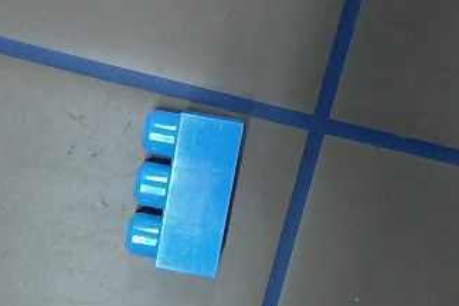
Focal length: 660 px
Prompt: What's the grasp width for the blue block?
A: 125 millimetres
B: 58 millimetres
C: 270 millimetres
D: 27 millimetres
Response: B

Prompt: Say the depth of the blue block.
A: 1954 millimetres
B: 389 millimetres
C: 666 millimetres
D: 1141 millimetres
Response: B

Prompt: How long is the blue block, measured along its longest visible side?
A: 95 millimetres
B: 43 millimetres
C: 140 millimetres
D: 64 millimetres
Response: A

